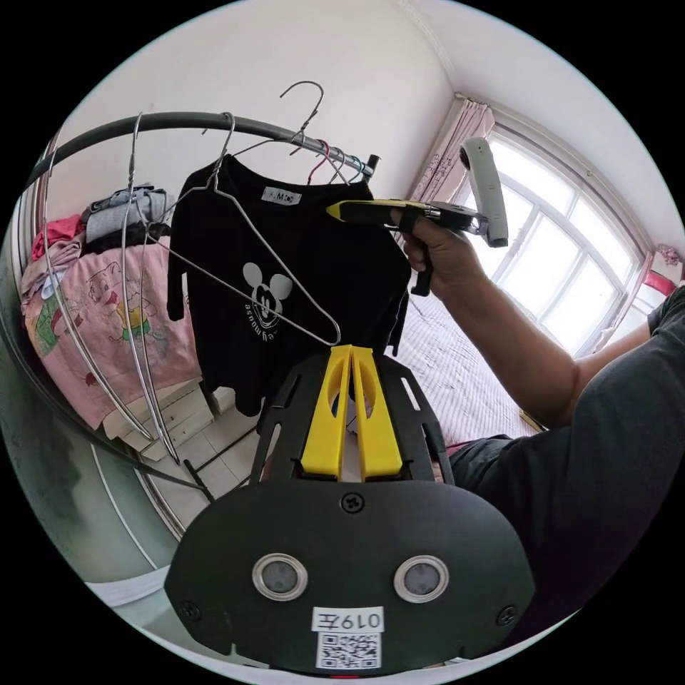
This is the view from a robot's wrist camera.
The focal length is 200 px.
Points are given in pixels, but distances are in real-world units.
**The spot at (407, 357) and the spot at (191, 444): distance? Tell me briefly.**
Around 168 centimeters, point to point.

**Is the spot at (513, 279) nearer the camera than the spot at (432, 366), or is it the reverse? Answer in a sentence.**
The spot at (432, 366) is nearer the lens.

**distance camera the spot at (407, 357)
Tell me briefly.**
About 140 centimeters from the camera.

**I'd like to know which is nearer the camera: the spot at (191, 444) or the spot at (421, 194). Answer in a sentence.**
It looks like the spot at (191, 444) is nearer.

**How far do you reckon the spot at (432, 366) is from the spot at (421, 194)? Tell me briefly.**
About 227 centimeters.

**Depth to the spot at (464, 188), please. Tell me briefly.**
Approximately 192 centimeters.

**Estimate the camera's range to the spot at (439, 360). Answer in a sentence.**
I'd estimate 151 centimeters.

